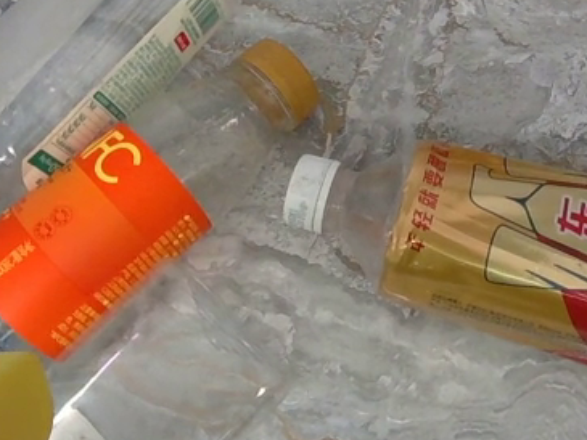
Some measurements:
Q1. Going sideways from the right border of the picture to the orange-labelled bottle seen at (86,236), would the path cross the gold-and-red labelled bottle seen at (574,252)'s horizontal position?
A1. yes

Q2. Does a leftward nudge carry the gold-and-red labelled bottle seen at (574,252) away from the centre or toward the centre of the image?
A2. toward the centre

